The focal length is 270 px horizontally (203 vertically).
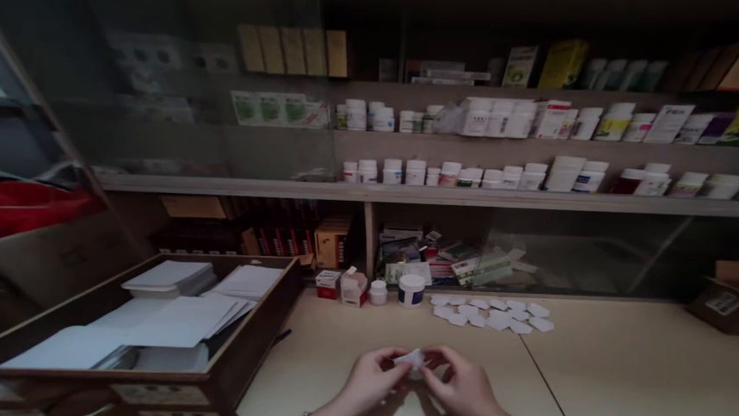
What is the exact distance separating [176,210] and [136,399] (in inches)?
20.06

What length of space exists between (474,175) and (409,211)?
502 millimetres

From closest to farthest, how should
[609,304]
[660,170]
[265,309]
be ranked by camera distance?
[265,309], [660,170], [609,304]

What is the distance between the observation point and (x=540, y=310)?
0.507 m

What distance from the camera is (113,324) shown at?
42.1 cm

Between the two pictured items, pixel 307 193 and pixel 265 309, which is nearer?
pixel 265 309

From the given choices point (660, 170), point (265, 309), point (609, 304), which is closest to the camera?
point (265, 309)

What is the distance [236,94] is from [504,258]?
686mm

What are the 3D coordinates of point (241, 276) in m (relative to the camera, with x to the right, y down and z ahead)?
(-0.249, 0.180, 0.537)

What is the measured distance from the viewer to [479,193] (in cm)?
48.3

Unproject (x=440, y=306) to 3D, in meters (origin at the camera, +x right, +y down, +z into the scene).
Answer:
(0.151, 0.277, 0.532)

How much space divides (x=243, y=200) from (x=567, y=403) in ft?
2.716

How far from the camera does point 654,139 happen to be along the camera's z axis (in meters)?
0.510

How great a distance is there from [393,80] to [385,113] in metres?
0.169

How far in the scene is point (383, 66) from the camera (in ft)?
2.109

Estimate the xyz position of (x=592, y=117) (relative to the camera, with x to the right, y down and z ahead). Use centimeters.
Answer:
(41.0, -21.9, 50.9)

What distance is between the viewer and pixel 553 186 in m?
0.501

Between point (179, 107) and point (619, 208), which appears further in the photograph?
point (179, 107)

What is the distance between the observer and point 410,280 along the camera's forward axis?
52.2cm

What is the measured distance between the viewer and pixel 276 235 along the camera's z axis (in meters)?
0.716

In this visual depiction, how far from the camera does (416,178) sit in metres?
0.530

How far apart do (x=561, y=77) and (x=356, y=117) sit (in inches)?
15.65

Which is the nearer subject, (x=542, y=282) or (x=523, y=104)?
(x=523, y=104)
